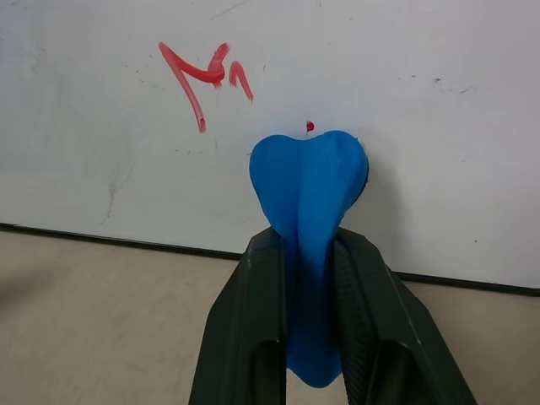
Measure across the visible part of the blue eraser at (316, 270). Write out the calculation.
Physical span ≈ 6.8 cm
Edges: (306, 139), (325, 386)
Span in the image = sqrt((325 - 306)^2 + (386 - 139)^2) = 248 px
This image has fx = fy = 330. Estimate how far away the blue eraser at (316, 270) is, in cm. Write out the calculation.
Distance from the camera = focal length * physical span / span in the image = 330 * 6.8 / 248 = 9.0 cm
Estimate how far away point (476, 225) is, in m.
0.111
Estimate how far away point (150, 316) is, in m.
0.137
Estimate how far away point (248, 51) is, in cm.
9.5
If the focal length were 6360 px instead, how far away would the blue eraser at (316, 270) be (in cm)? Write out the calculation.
Distance from the camera = focal length * physical span / span in the image = 6360 * 6.8 / 248 = 174.4 cm
